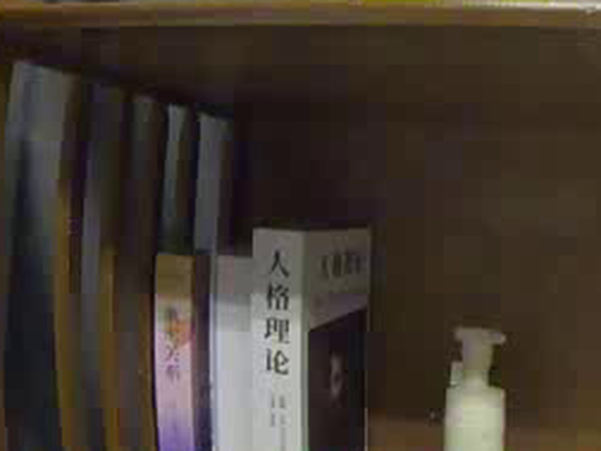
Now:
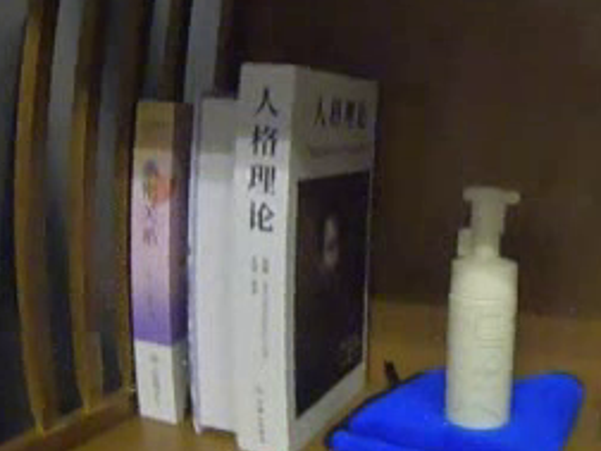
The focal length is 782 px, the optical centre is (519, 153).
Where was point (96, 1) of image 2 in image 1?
[116, 163]
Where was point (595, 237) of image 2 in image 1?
[573, 361]
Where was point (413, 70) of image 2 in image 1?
[403, 211]
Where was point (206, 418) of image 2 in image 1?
out of view
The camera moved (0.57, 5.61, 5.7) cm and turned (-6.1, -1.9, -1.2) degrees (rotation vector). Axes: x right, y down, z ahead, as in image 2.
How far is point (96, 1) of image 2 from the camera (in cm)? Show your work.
Same point in image 1: (116, 163)
Lens distortion: too large to triangulate
Estimated depth ≈ 39.2 cm
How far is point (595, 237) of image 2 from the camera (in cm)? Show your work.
Same point in image 1: (573, 361)
Lens distortion: too large to triangulate
Estimated depth ≈ 56.9 cm
